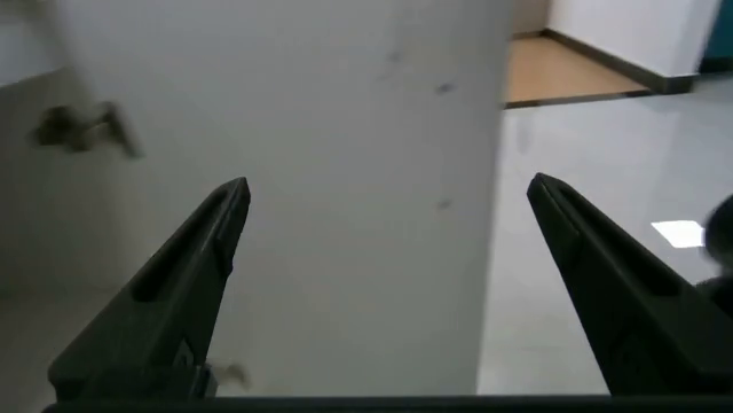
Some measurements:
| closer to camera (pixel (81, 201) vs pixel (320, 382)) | pixel (81, 201) |
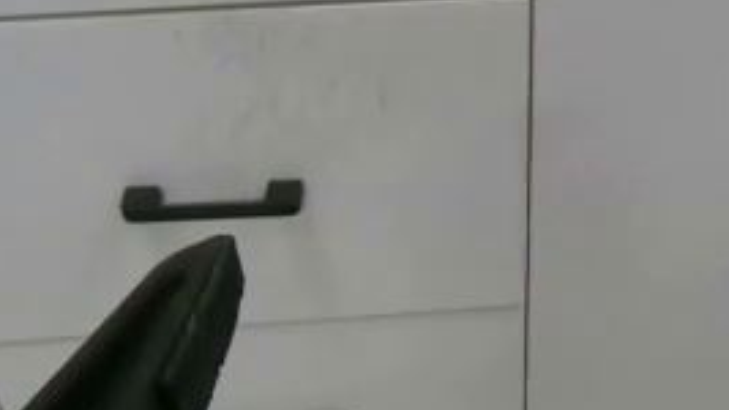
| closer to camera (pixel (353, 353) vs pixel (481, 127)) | pixel (481, 127) |
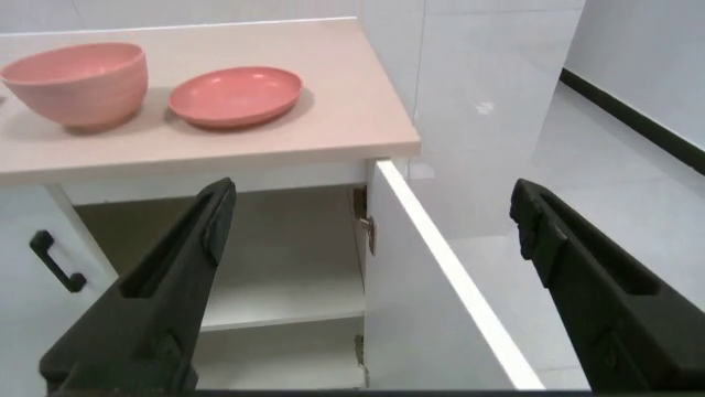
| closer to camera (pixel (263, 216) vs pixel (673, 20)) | pixel (263, 216) |
